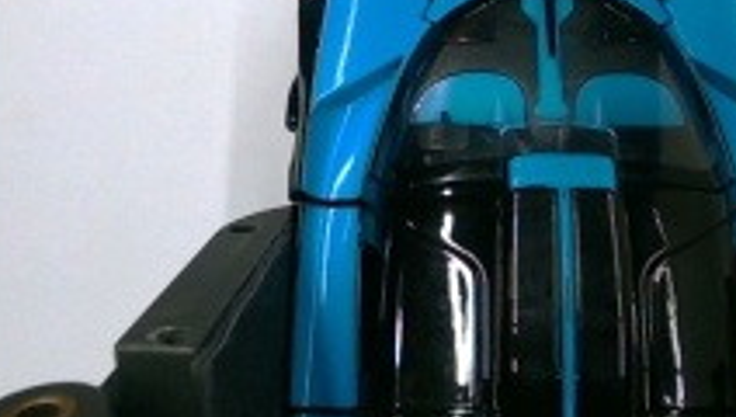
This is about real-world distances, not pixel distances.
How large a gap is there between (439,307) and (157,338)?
0.028 m

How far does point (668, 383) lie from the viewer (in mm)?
75

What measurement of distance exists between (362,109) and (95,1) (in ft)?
0.261

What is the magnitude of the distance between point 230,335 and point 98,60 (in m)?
0.087

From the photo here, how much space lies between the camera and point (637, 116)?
8.3 centimetres

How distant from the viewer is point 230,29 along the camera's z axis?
13.9 centimetres

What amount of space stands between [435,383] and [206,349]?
0.024 meters

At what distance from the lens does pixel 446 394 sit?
0.256 ft

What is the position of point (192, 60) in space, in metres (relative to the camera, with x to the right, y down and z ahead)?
(-0.030, -0.026, 0.139)

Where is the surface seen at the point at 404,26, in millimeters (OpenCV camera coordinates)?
(5, -21, 89)

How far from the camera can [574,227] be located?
7.9 centimetres

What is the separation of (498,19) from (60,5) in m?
0.092

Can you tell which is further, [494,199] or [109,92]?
[109,92]

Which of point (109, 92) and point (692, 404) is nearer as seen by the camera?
point (692, 404)

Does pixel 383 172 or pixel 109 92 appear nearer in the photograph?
pixel 383 172

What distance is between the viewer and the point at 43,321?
0.129 meters

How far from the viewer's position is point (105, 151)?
0.136 m

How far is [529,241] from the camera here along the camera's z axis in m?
0.079

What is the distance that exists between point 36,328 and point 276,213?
0.185ft

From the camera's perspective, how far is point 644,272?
79mm

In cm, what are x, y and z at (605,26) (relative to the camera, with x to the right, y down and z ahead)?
(2.8, -2.2, 8.6)
